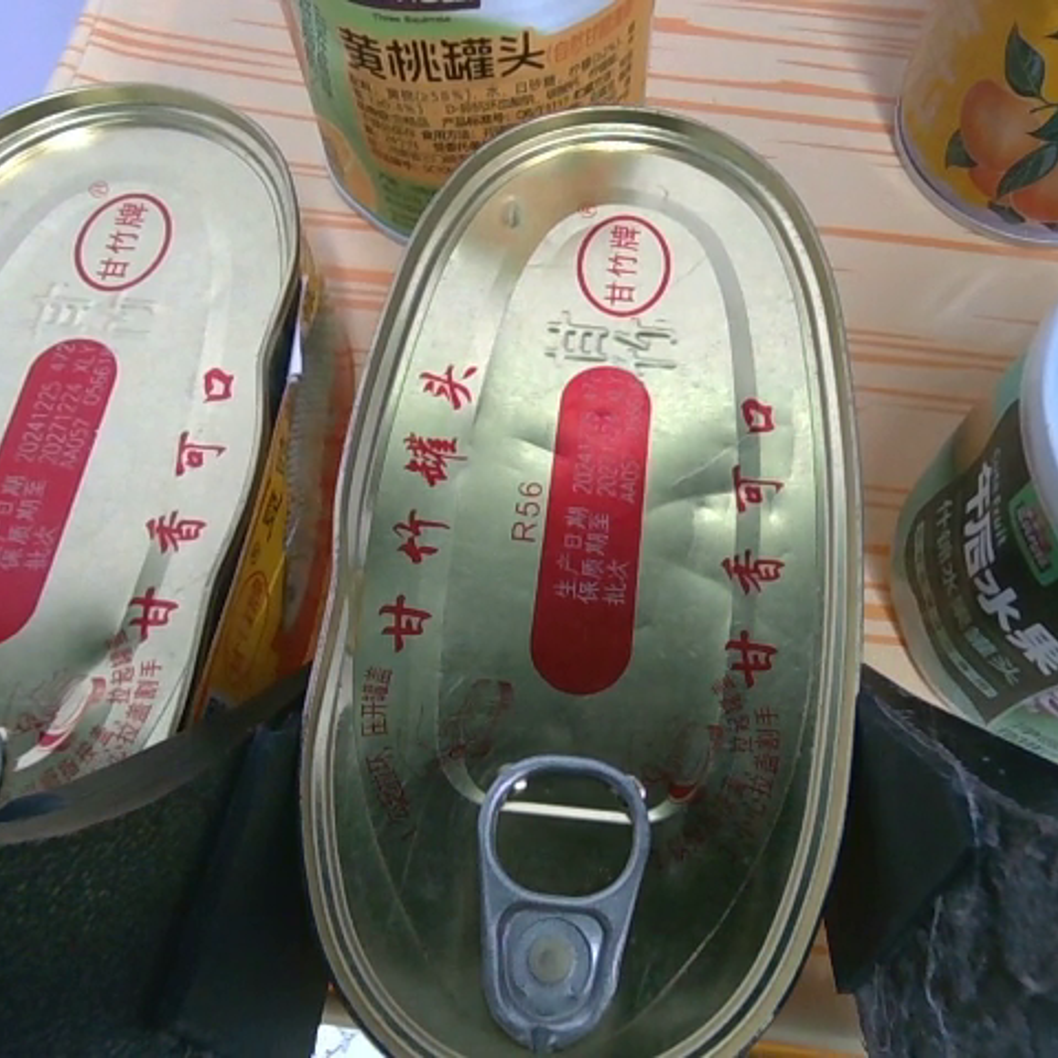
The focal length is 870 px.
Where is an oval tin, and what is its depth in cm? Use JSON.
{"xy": [598, 534], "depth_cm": 10.4}
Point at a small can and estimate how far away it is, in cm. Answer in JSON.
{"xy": [1050, 115], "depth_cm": 16.3}
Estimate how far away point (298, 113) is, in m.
0.197
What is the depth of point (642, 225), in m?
0.117
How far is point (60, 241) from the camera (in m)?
0.141
